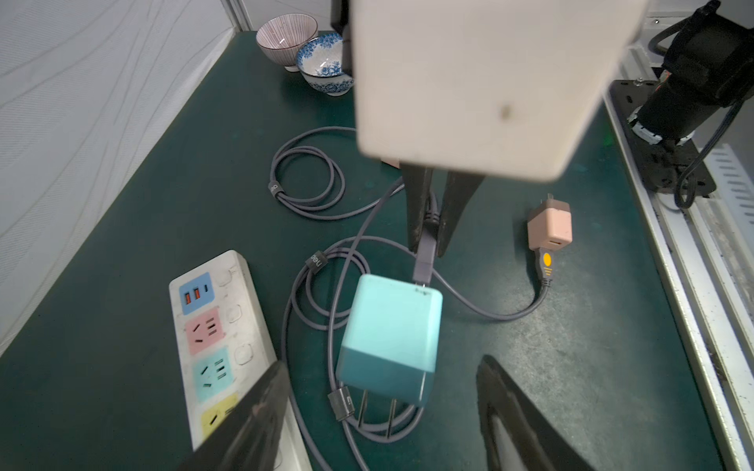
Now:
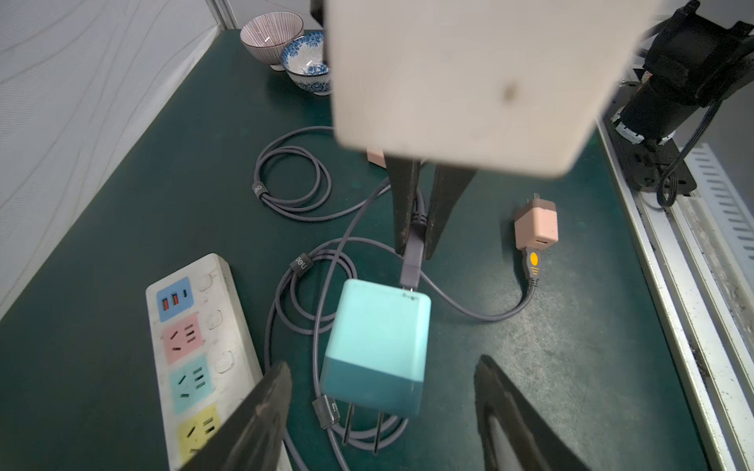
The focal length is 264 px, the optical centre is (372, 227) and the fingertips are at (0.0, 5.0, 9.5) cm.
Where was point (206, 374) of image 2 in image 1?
[227, 365]
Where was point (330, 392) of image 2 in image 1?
[346, 379]
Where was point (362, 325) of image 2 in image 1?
[377, 317]
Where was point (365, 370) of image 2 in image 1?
[379, 359]
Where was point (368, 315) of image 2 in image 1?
[382, 308]
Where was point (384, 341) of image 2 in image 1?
[397, 333]
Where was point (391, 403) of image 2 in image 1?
[404, 391]
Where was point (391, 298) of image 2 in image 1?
[404, 293]
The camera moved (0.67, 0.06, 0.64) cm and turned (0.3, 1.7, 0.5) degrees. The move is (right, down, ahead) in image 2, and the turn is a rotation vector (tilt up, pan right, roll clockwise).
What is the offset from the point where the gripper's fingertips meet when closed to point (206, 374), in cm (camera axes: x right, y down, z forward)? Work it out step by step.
Same point in image 1: (227, 365)
Lens distortion: small
Corrected for the turn = (227, 365) rotated by (-0.3, -1.7, -0.5) degrees = (217, 370)
Disparity in x = 217 - 206 = 11 px
Pixels from centre = 217 - 372 = -155 px
Depth = (focal length * move right - pixels from centre * move ahead) / disparity = (264 * 0.67 - (-155) * 0.64) / 11 = (176.88 - (-99.2)) / 11 = 276.08 / 11 = 25.1 cm
Right of the camera ≈ -15.8 cm
Down from the camera ≈ 13.1 cm
From the fingertips = (right, down, depth) - fingertips = (-15.8, 13.1, 25.1) - (0.0, 5.0, 9.5) = (-15.8, 8.1, 15.6) cm
Between the fingers? no
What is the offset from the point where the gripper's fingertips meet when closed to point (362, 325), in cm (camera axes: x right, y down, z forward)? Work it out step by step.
Same point in image 1: (377, 317)
Lens distortion: small
Corrected for the turn = (377, 317) rotated by (-0.3, -1.7, -0.5) degrees = (370, 319)
Disparity in x = 370 - 362 = 8 px, too small to triangulate
Depth by eye ≈ 10.8 cm
Right of the camera ≈ -0.4 cm
Down from the camera ≈ 3.7 cm
From the fingertips = (right, down, depth) - fingertips = (-0.4, 3.7, 10.8) - (0.0, 5.0, 9.5) = (-0.4, -1.3, 1.3) cm
Between the fingers? no
